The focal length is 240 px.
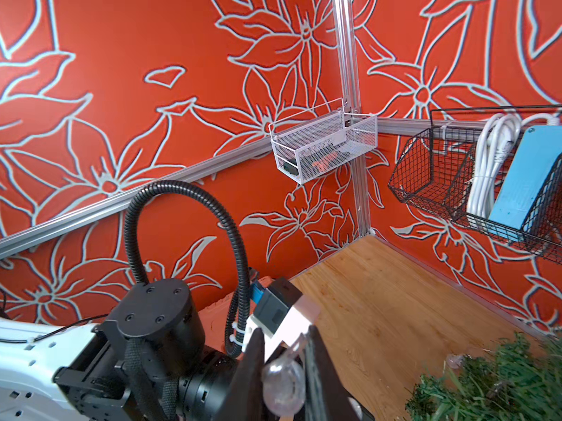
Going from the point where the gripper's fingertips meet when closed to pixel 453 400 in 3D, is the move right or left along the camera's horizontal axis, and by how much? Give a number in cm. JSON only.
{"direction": "right", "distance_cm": 14.6}

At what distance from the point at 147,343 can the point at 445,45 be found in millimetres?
645

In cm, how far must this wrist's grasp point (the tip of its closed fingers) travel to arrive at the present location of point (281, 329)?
10.9

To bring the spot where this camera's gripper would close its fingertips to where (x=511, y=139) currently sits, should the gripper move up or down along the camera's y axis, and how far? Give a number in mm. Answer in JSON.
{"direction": "up", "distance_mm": 152}

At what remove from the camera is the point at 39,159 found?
48.1cm

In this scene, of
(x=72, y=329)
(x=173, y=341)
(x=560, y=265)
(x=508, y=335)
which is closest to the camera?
(x=173, y=341)

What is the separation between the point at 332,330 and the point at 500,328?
365mm

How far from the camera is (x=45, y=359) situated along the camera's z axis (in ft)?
0.87

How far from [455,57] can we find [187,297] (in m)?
0.60

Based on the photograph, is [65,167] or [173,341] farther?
[65,167]

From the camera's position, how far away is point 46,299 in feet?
1.86

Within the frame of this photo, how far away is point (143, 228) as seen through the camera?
0.60 meters

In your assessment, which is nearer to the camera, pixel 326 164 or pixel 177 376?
pixel 177 376

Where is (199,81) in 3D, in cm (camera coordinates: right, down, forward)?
(-19.0, -28.1, 54.9)

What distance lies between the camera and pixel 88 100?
48.1 centimetres

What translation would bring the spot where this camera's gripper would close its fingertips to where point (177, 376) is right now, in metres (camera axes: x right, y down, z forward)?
(-0.095, 0.089, 0.119)

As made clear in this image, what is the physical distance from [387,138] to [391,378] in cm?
56.1

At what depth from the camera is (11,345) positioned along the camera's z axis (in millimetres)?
273

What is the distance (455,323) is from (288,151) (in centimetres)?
54.5

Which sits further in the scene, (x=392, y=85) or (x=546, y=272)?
(x=392, y=85)

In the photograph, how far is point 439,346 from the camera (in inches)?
20.44

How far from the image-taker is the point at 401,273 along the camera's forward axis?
70.6 cm

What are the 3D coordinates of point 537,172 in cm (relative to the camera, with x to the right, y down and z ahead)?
(36.7, -5.1, 32.8)

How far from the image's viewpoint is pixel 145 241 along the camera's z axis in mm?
616

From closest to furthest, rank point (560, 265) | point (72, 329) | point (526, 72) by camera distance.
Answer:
1. point (72, 329)
2. point (526, 72)
3. point (560, 265)

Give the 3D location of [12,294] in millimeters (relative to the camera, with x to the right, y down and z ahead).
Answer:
(-593, 172, 536)

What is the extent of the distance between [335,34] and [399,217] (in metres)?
0.54
